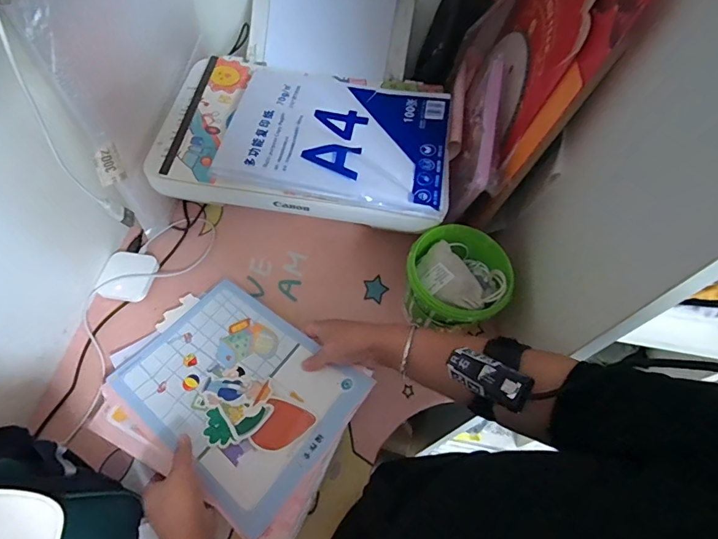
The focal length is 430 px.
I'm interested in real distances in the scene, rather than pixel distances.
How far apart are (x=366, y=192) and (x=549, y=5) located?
32.1 cm

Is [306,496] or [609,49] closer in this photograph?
[609,49]

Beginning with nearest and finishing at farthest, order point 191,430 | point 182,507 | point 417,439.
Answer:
point 182,507 → point 191,430 → point 417,439

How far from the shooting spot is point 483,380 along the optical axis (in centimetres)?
39.1

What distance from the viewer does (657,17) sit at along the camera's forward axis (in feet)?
1.297

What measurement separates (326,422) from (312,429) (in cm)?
1.7

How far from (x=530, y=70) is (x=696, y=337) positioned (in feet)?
1.373

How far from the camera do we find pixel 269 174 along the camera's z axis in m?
0.550

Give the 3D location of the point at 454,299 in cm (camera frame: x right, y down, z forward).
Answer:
(11.7, 3.8, 55.1)

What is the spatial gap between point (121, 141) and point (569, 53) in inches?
21.16

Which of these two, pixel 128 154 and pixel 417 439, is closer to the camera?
pixel 128 154

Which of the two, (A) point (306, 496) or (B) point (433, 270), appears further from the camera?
(B) point (433, 270)

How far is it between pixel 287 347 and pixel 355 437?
0.146 metres

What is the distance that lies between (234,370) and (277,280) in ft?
0.532

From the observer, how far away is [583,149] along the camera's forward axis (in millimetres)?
550

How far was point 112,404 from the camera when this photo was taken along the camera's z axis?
0.524 m

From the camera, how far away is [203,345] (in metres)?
0.579

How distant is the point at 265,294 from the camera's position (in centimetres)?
65.3

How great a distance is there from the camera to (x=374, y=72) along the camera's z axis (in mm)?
801

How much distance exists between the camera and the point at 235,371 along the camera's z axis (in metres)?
0.551

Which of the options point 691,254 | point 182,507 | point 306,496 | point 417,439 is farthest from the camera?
point 417,439

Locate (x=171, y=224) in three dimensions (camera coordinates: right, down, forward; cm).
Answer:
(-31.1, -7.4, 68.9)

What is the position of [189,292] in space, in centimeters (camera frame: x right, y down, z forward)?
(-25.9, 3.5, 63.7)
